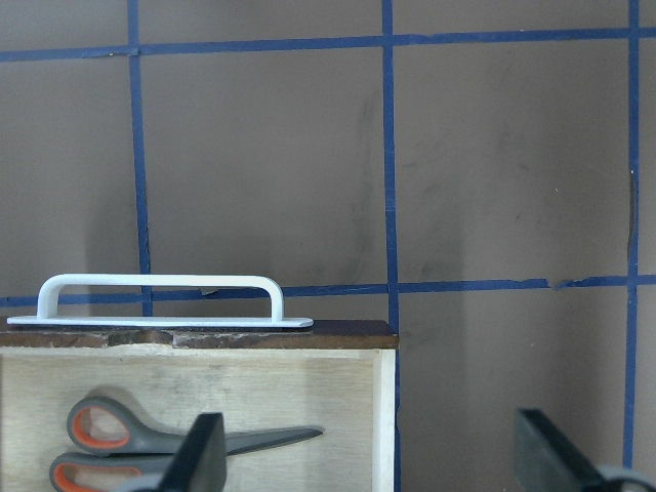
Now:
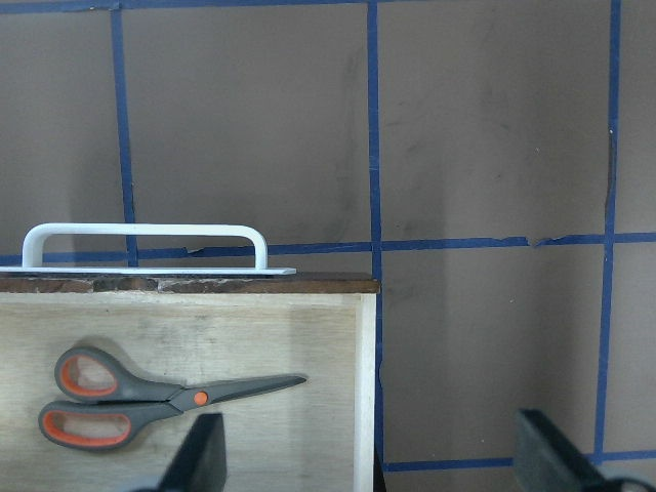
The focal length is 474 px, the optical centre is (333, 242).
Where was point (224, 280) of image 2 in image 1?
[240, 335]
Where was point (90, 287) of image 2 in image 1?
[105, 342]
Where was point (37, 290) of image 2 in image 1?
[51, 344]
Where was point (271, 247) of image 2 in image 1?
[286, 290]
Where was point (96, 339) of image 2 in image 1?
[110, 389]
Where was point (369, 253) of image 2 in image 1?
[385, 295]
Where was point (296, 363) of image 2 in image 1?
[312, 415]
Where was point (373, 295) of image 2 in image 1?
[392, 351]
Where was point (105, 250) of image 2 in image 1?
[119, 292]
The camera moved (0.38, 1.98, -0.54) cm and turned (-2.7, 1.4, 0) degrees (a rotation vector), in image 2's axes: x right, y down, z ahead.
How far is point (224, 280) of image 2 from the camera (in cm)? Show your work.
Match in image 1: (240, 335)
Lens distortion: small
Without the rotation = (240, 335) rotated by (2.7, -1.4, 0) degrees = (229, 312)
Parallax in y = 312 − 280 = 32 px
Pixels from centre = 312 − 242 = 70 px
Depth = (focal length × move down − pixels from centre × move ahead) ÷ parallax = (474 × 1.98 − 70 × (-0.54)) ÷ 32 = (938.52 − (-37.8)) ÷ 32 = 976.32 ÷ 32 = 30.5 cm
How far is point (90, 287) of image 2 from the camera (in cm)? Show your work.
Match in image 1: (105, 342)
Lens distortion: small
Without the rotation = (105, 342) rotated by (2.7, -1.4, 0) degrees = (93, 320)
Parallax in y = 320 − 287 = 33 px
Pixels from centre = 320 − 242 = 78 px
Depth = (focal length × move down − pixels from centre × move ahead) ÷ parallax = (474 × 1.98 − 78 × (-0.54)) ÷ 33 = (938.52 − (-42.12)) ÷ 33 = 980.64 ÷ 33 = 29.7 cm
